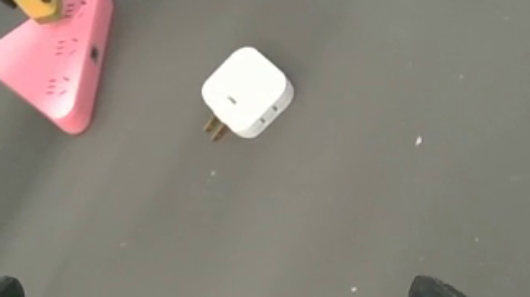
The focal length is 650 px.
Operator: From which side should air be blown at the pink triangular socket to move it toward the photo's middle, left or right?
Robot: left
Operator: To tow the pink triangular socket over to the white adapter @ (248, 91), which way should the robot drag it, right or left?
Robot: right
